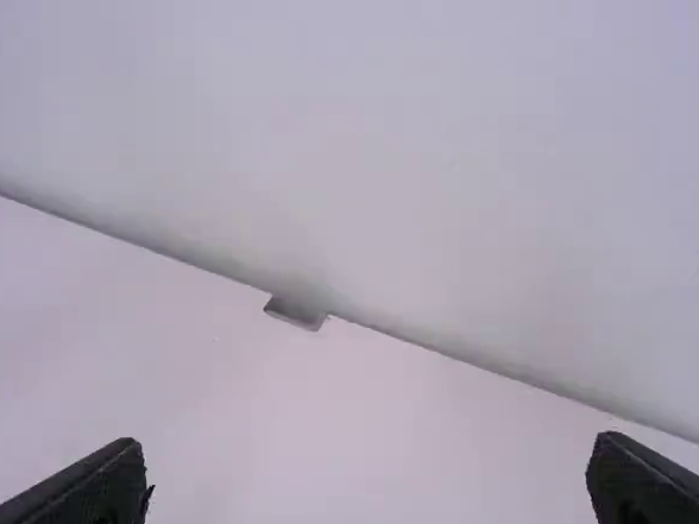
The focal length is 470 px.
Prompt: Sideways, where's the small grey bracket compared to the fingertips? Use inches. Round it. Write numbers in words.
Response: Left: three inches.

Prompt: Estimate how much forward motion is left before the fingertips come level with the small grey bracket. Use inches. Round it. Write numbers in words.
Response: Fifteen inches.

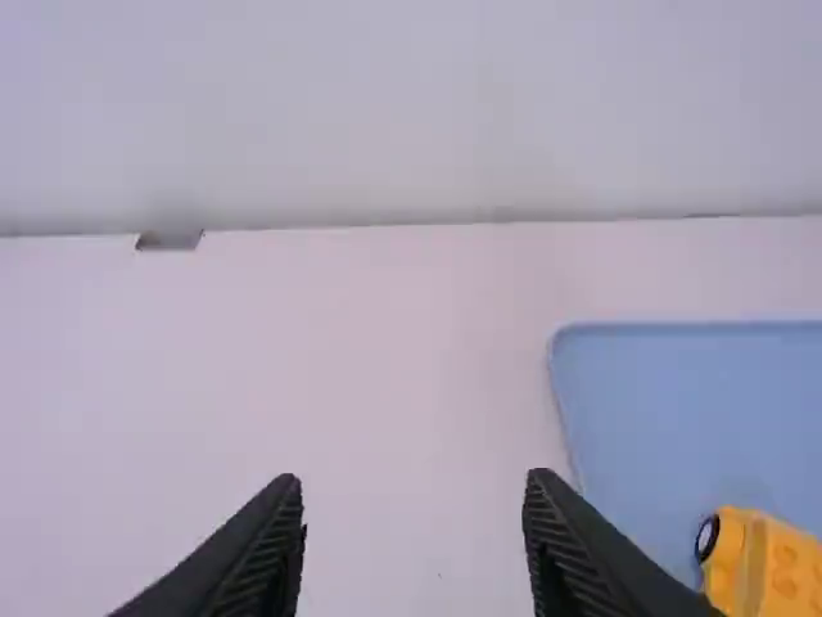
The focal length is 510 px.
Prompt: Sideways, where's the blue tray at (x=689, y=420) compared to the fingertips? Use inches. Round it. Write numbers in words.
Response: Right: eight inches.

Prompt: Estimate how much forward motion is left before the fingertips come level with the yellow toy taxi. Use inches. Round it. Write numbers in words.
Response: Four inches.

